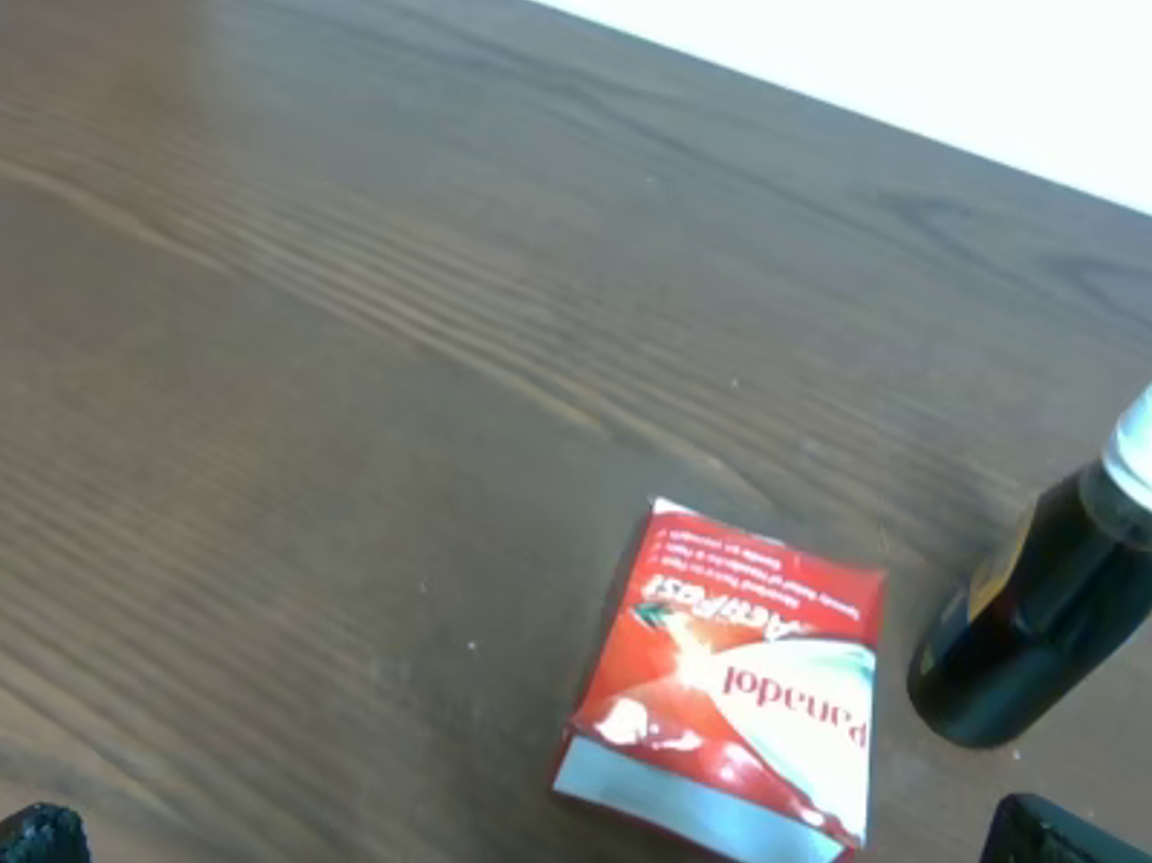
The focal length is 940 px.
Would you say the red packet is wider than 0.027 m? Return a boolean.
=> true
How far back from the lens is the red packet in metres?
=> 0.221
